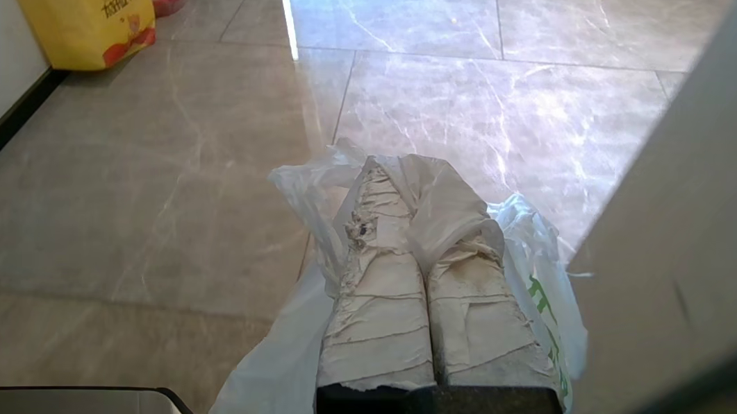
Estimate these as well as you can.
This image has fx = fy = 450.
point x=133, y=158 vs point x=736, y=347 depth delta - 78.7 cm
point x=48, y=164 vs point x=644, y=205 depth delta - 66.4 cm
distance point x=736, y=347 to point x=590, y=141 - 90.0 cm
